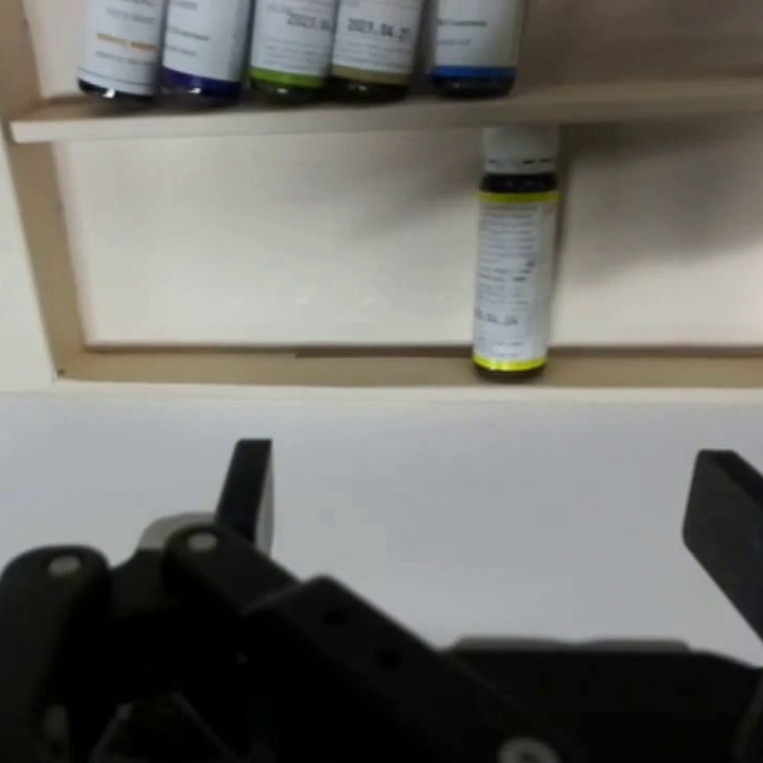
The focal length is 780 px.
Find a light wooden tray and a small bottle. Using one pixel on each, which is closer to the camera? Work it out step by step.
Light wooden tray: pixel (187, 252), depth ≈ 27.5 cm
Small bottle: pixel (289, 43), depth ≈ 22.3 cm
Compare the depths: 22.3 < 27.5
Closer to the camera: small bottle
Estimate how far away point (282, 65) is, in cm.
22.6
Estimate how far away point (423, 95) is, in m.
0.234
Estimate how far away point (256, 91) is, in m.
0.242
